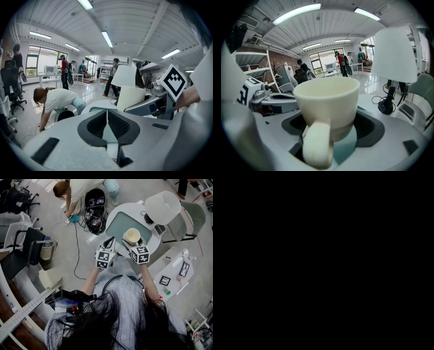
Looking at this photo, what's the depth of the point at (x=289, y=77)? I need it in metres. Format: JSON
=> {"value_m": 1.8}
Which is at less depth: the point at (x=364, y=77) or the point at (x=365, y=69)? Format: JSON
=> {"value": "point at (x=364, y=77)"}
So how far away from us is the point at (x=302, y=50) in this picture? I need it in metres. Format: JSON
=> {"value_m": 3.4}
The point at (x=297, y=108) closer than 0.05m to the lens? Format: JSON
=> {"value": false}
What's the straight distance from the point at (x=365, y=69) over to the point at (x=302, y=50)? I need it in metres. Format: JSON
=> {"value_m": 5.3}
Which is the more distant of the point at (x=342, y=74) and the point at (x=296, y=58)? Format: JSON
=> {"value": "point at (x=296, y=58)"}
